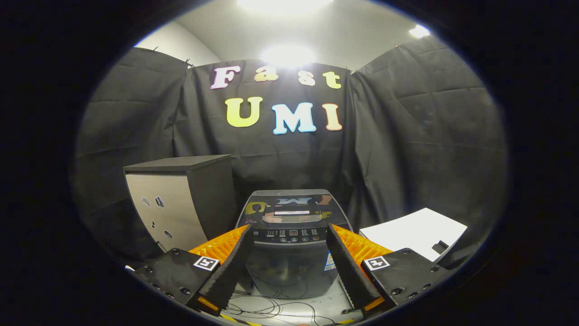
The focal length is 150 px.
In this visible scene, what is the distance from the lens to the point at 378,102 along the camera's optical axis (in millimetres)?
954

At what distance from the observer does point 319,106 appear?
1.19m

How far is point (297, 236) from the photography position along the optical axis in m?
0.41

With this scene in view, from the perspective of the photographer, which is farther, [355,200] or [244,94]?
[355,200]

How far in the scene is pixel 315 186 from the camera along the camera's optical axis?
1241mm

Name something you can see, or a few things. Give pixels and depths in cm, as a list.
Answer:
- grey cabinet [181,203]: 31.4 cm
- washing machine [293,240]: 39.0 cm

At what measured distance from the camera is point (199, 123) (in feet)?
3.30

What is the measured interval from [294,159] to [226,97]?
876 mm

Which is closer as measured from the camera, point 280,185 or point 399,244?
point 399,244

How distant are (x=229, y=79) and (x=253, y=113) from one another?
0.49 m

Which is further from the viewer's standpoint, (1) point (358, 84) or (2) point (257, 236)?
(1) point (358, 84)

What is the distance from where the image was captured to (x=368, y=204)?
1.06m

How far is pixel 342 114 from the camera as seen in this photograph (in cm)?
124.2

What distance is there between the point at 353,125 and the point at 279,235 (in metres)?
1.21

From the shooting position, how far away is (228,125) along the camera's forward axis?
3.579 feet

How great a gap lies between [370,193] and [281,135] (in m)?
0.88

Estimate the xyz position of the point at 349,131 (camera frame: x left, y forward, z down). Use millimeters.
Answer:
(-513, 1243, -389)

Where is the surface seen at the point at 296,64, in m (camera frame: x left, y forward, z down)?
(-0.025, 1.142, -1.209)
